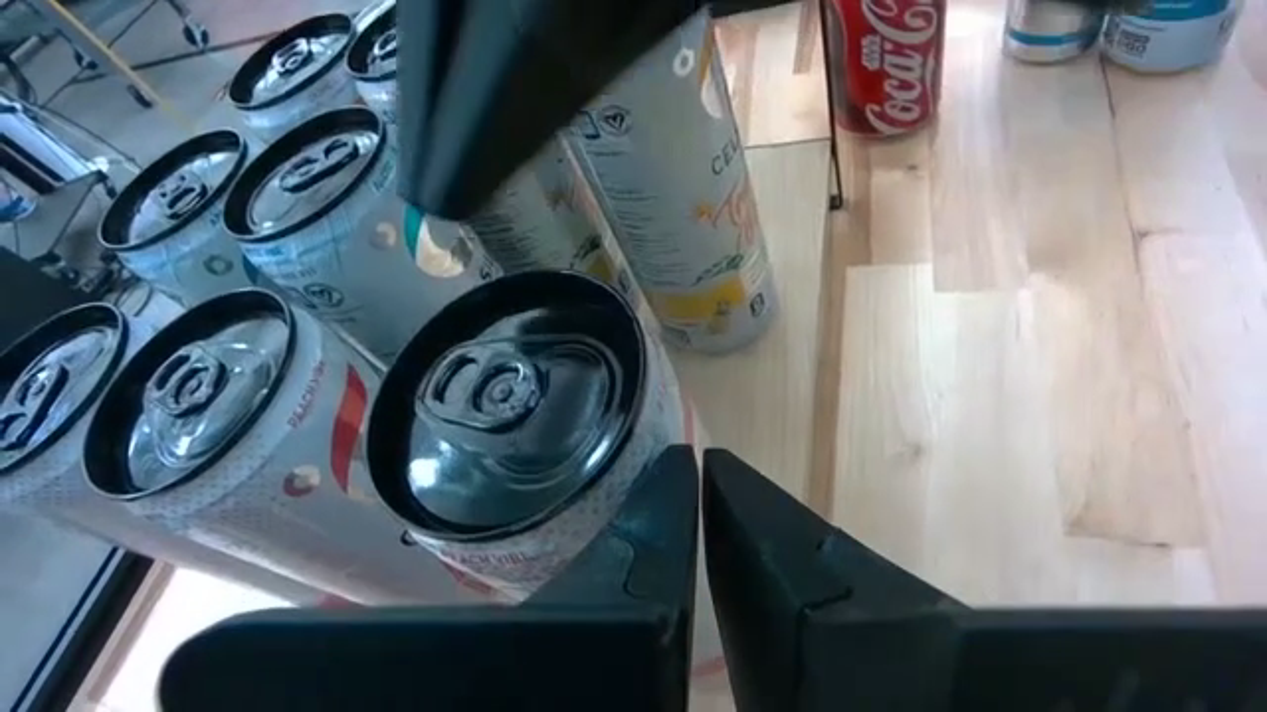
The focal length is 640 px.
1. Which direction should the tall silver can at pixel 222,445 be nudged, left or right, to bring it sideways toward the black lid at pixel 507,406 in the picture?
Right.
2. Viewing this image upside down (turned, not mirrored), which side of the black lid at pixel 507,406 is the tall silver can at pixel 222,445 on, right or left?
Right.
